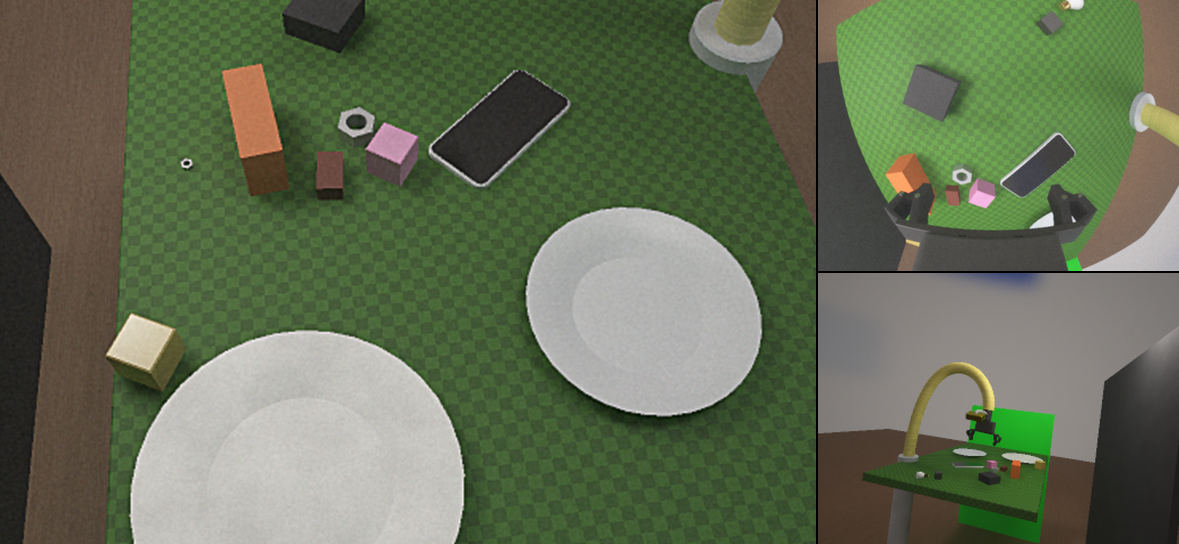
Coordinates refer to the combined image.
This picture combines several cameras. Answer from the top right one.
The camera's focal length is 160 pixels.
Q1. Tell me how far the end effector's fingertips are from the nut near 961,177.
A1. ~16 cm

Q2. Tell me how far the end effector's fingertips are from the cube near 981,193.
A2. ~14 cm

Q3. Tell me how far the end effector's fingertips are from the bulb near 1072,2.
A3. ~27 cm

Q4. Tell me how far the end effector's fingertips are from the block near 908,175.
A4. ~16 cm

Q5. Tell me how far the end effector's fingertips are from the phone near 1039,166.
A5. ~17 cm

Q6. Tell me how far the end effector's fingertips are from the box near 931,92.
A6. ~15 cm

